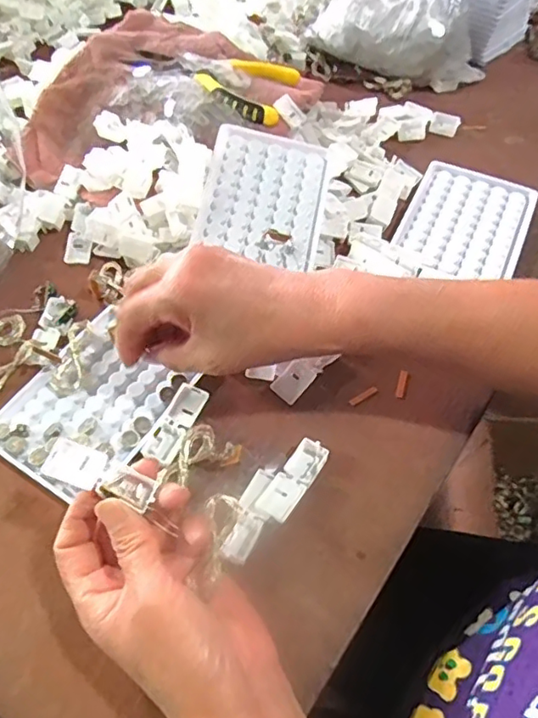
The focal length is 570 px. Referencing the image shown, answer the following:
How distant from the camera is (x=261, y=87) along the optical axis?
0.516 meters

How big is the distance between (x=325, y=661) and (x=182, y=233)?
1.009ft

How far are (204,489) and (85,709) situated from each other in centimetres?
12.6

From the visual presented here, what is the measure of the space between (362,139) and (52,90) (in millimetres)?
285

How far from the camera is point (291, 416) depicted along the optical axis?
37.5cm

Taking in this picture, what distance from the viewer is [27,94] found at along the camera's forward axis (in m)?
0.544

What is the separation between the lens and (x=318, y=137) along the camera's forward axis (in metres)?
0.516

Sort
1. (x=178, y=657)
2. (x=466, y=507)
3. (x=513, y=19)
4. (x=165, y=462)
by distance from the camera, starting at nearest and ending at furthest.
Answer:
(x=178, y=657)
(x=165, y=462)
(x=513, y=19)
(x=466, y=507)

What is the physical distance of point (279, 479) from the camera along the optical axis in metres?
0.341

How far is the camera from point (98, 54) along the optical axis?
0.512 m

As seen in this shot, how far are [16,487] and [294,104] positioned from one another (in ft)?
1.267

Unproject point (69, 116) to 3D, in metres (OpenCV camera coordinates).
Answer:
(-0.176, -0.214, 0.501)

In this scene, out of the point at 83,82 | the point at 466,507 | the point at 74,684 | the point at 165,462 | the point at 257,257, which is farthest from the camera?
the point at 466,507

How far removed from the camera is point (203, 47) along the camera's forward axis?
0.548 meters

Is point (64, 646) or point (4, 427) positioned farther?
point (4, 427)

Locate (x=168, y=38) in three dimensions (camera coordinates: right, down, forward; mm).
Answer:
(-98, -311, 552)

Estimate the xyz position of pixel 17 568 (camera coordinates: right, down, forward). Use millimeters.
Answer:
(-143, 119, 323)

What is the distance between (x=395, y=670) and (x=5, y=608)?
34.2cm

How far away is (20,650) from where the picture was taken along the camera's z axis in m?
0.299

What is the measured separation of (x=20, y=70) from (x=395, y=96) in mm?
403

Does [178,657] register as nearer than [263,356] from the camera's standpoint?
Yes

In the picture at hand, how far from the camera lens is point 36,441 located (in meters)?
0.362
